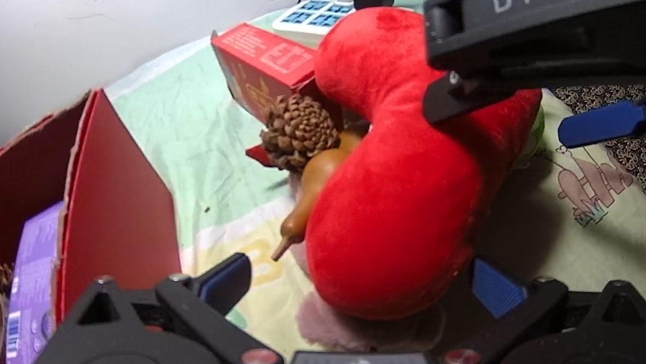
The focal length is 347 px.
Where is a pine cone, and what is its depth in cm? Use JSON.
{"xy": [302, 132], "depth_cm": 20.9}
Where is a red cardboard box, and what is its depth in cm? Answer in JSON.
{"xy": [97, 185], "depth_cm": 15.1}
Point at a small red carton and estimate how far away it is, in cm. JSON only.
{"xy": [259, 64], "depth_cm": 24.8}
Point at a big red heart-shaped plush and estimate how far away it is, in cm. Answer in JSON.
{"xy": [399, 181], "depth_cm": 13.6}
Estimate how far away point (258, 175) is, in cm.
28.0
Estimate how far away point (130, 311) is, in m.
0.068
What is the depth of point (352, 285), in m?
0.132
